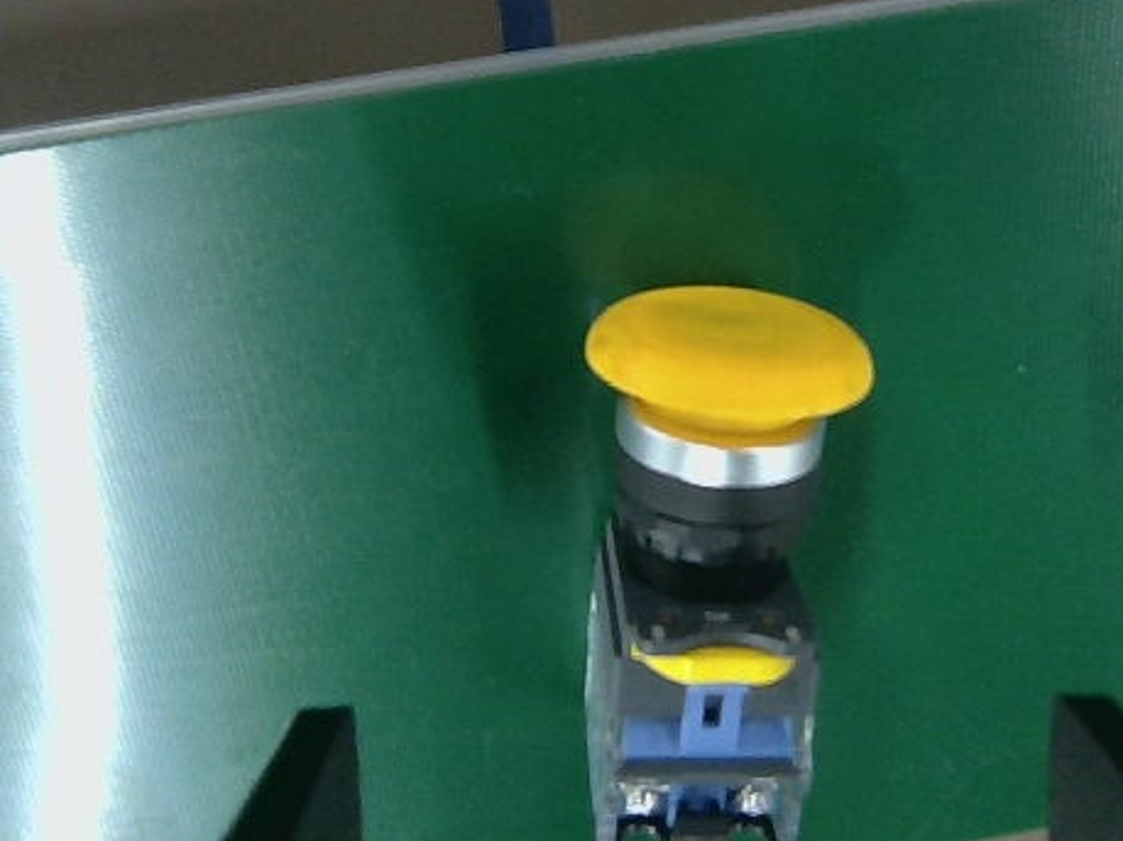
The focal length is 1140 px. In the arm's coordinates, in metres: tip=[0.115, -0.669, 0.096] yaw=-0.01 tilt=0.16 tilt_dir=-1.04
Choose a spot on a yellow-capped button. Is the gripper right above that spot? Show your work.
Yellow-capped button: pixel (730, 365)
Where the gripper would land: (695, 724)
Error right in the image ≈ 0.007 m
Error up in the image ≈ 0.049 m
Image right, in the arm's axes = (cos(yaw), sin(yaw)) = (cos(-0.01), sin(-0.01)) = (1.000, -0.010)
Image up, in the arm's axes = (-sin(yaw), cos(yaw)) = (0.010, 1.000)
Move = error right · image right + error up · image up = 0.007 · (1.000, -0.010) + 0.049 · (0.010, 1.000) = (0.007, 0.049) m
Target = tip + move = (0.115, -0.669) + (0.007, 0.049) = (0.122, -0.620) m
Distance to move = √(0.007² + 0.049²) = 0.049 m
Lined up (within 0.02 m)? 0.049 ≥ 0.02, so no
